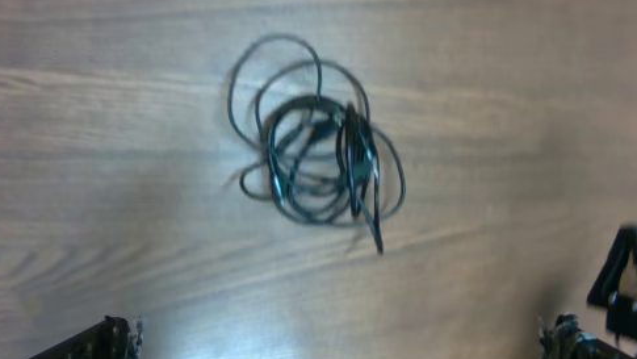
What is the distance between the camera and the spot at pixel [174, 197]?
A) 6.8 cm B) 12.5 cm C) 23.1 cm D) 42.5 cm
D
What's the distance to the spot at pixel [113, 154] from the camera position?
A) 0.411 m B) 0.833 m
A
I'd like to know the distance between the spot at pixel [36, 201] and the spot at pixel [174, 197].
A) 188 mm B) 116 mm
B
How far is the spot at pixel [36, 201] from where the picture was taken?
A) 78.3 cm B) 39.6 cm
B
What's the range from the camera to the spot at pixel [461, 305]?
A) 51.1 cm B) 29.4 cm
A
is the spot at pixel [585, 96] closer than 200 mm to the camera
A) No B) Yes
A
